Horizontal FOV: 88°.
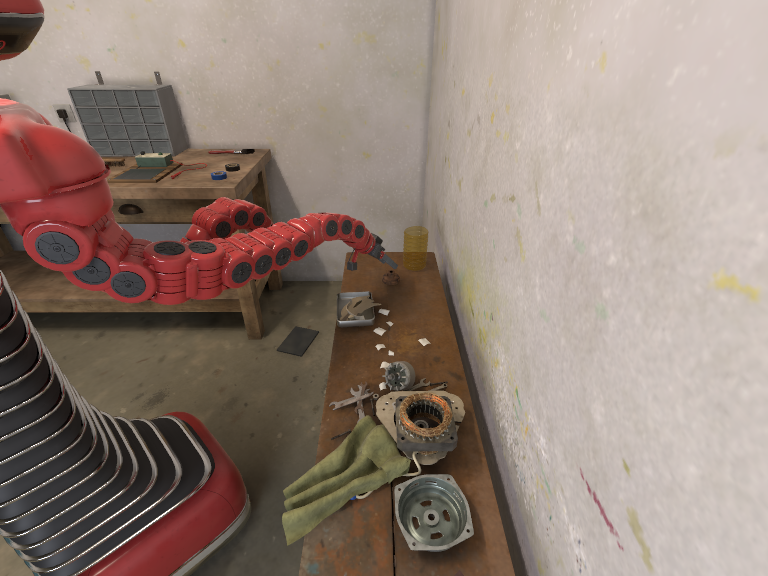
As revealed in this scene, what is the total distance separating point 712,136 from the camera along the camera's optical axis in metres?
0.302

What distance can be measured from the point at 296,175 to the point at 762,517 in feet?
7.183

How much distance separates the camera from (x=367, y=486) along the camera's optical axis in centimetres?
73.9

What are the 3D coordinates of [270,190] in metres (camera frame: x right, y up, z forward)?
(-0.632, 0.543, 2.225)

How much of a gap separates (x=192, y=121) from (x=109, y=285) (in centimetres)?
165.2

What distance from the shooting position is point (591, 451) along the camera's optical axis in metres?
0.475

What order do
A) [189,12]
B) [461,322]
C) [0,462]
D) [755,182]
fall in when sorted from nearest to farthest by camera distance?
[755,182] < [0,462] < [461,322] < [189,12]

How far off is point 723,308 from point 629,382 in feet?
0.447

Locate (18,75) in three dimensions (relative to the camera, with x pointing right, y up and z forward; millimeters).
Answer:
(-1747, 1015, 1908)

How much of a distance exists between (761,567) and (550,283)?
1.236 ft

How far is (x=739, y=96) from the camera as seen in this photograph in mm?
279

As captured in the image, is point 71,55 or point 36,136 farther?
point 71,55

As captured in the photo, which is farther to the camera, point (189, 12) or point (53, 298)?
point (53, 298)

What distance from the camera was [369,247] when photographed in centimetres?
118.6

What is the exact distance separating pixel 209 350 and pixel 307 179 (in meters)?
1.033

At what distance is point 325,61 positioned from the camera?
188.9 cm

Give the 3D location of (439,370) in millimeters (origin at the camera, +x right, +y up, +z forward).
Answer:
(141, -209, 1011)

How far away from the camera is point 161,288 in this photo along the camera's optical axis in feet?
2.407

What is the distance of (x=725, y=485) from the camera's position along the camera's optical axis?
291 millimetres

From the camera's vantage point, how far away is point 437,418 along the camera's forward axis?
2.705 feet

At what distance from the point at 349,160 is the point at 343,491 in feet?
5.814

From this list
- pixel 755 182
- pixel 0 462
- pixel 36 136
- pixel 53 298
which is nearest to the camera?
pixel 755 182

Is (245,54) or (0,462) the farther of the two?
(245,54)
